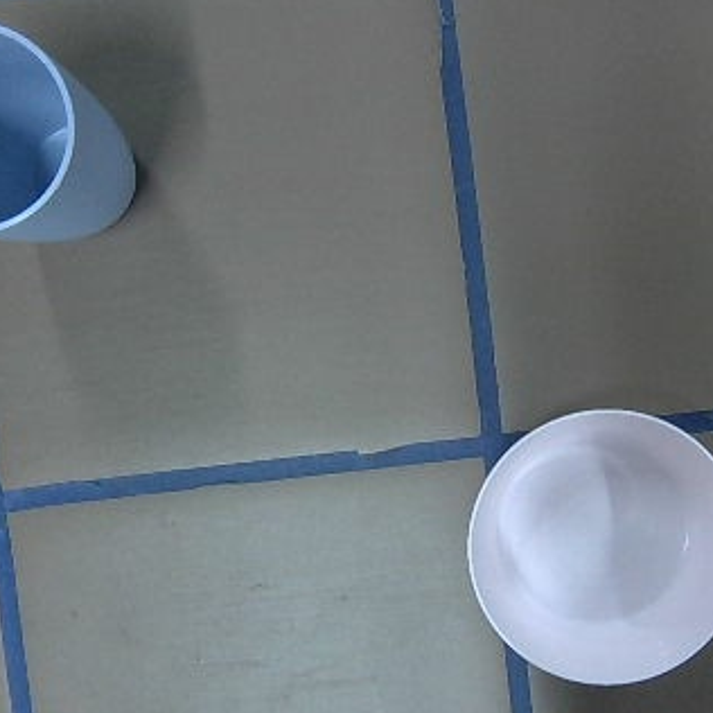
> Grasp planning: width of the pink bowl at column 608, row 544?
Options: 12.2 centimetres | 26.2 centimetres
12.2 centimetres
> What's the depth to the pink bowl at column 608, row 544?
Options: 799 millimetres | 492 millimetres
492 millimetres
